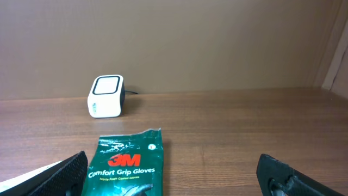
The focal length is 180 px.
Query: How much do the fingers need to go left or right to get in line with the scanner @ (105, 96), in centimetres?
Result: 18 to the left
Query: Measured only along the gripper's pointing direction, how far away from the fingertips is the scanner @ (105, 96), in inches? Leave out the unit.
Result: 14
